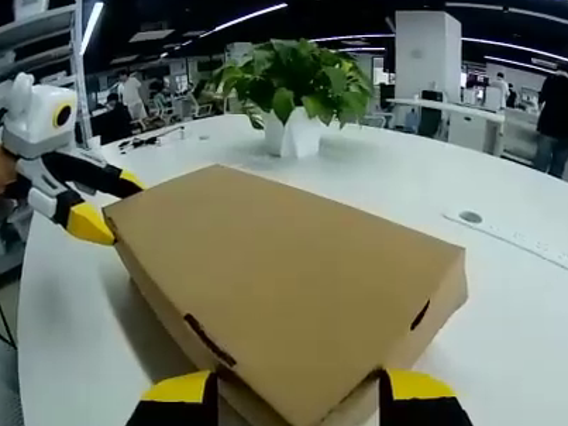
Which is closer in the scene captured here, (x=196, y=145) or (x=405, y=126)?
(x=196, y=145)

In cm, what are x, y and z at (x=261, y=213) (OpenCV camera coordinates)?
(-1.7, 0.0, 21.8)

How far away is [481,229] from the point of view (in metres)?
0.370

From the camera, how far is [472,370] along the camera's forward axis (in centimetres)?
17.3

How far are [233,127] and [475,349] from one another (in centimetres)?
125.9

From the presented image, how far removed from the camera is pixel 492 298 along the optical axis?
24.1cm

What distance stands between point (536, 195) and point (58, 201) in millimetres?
812

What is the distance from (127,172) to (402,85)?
552.7 centimetres

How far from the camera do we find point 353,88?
621 mm

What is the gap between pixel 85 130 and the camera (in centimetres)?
170.6

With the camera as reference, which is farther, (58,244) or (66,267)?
(58,244)

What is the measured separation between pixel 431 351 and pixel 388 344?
13.3 centimetres

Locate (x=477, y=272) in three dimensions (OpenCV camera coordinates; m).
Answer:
(0.220, 0.063, 0.282)

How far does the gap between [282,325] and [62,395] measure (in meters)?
0.217

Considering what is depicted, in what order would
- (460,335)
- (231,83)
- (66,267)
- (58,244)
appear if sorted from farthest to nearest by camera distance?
1. (231,83)
2. (58,244)
3. (66,267)
4. (460,335)

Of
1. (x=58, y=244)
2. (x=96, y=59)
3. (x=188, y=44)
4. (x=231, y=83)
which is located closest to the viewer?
(x=58, y=244)

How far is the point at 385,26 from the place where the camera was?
196.49 inches

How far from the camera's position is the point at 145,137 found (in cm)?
132.2

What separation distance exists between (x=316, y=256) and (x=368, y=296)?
1.68 inches

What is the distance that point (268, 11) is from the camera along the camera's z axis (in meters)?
4.888

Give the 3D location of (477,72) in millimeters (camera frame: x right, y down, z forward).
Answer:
(4052, -3156, 4879)

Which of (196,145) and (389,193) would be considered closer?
(389,193)

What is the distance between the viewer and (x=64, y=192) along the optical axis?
198 mm
